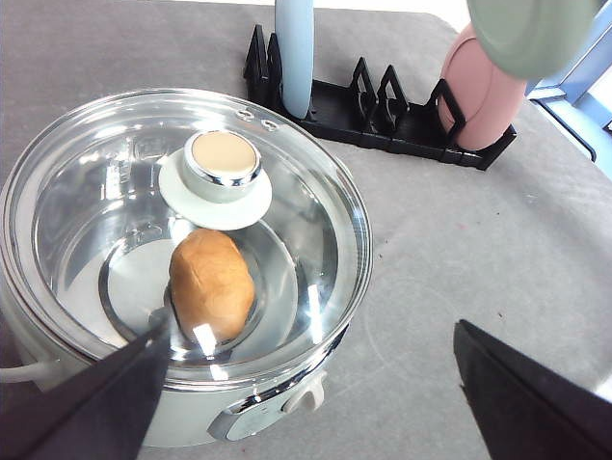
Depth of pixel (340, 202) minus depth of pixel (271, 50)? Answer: -223 millimeters
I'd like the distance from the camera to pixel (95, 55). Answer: 585 millimeters
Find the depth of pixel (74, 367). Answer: 236 millimeters
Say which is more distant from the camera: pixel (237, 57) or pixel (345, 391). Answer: pixel (237, 57)
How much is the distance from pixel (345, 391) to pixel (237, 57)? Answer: 527 millimeters
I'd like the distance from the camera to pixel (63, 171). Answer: 312 millimeters
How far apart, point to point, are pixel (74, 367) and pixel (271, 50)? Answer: 480 millimeters
